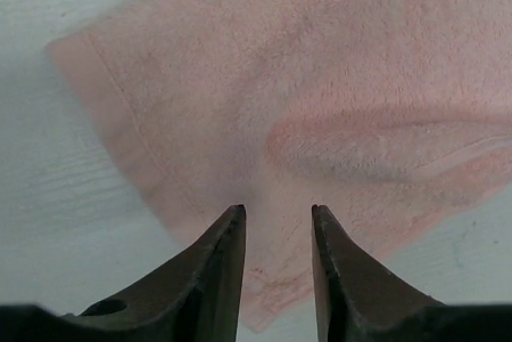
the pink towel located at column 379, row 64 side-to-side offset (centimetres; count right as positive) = 4.4
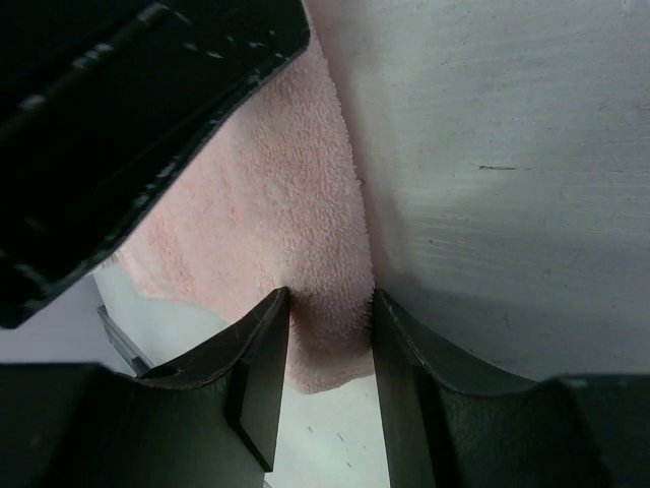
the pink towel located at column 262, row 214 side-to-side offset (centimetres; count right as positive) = -2.5
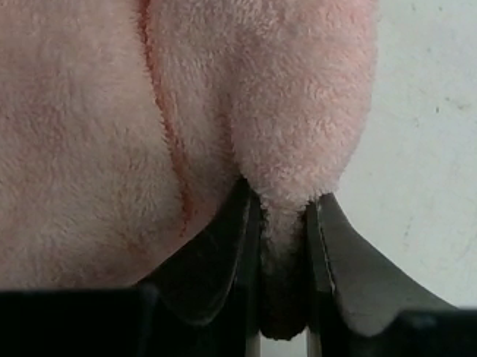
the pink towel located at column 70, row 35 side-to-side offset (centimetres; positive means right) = -5.0
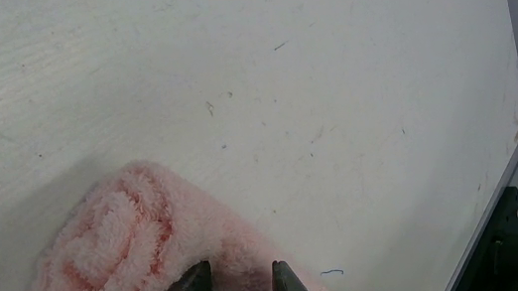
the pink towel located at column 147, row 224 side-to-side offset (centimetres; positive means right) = -3.2
